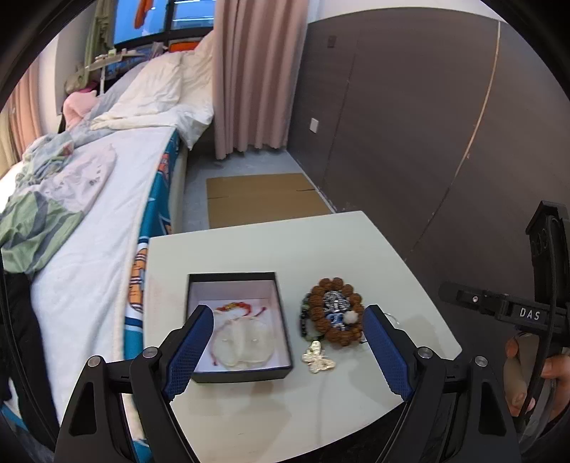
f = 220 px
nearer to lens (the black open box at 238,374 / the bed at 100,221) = the black open box
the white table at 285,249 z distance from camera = 14 inches
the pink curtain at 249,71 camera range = 44 inches
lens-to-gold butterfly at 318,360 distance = 10 inches
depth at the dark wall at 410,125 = 25 inches
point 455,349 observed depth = 10 inches
